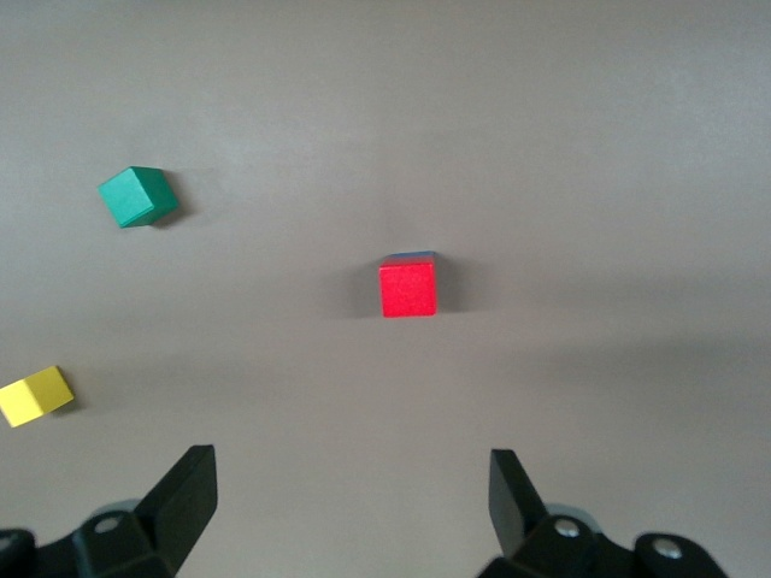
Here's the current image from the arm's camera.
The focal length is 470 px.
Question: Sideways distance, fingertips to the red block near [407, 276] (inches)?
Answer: Roughly 1.2 in right.

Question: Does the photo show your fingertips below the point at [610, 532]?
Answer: No.

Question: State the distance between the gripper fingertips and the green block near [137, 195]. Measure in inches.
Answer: Looks like 17.0 in.

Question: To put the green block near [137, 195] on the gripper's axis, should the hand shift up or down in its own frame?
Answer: The gripper should go up.

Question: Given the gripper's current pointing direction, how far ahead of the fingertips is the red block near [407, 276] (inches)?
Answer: Looks like 10.5 in.

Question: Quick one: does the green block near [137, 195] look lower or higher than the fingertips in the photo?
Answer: The green block near [137, 195] is higher in the photo.

